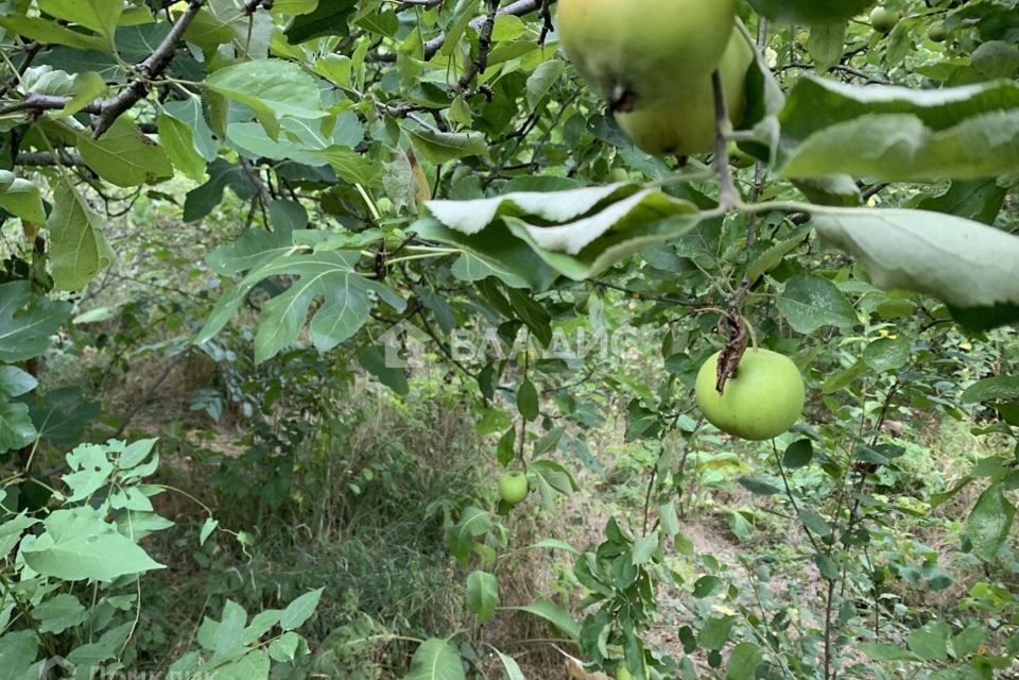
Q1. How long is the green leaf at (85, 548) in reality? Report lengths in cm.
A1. 11 cm

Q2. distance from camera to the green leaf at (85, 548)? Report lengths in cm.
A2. 61 cm

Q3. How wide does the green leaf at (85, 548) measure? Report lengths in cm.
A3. 6 cm

